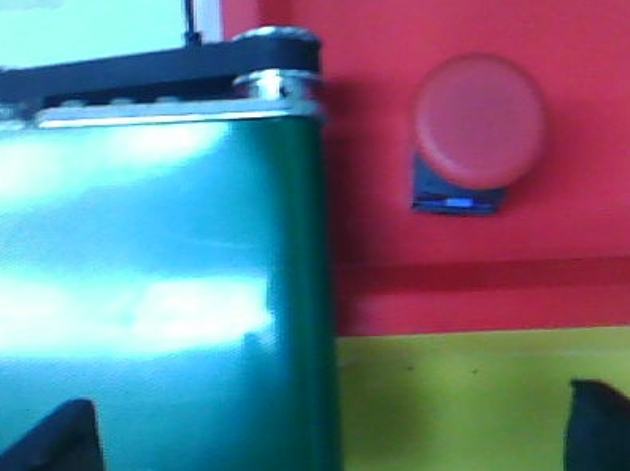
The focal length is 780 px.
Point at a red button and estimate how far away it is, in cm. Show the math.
Location: (481, 121)
Opposite edges: (480, 54), (480, 187)
Apparent span = 187 − 54 = 133 px
Physical span ≈ 3.7 cm
Depth = focal length × physical span / apparent span = 780 × 3.7 / 133 = 21.7 cm
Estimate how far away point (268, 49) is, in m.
0.225
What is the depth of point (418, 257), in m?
0.290
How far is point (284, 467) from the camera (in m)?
0.217
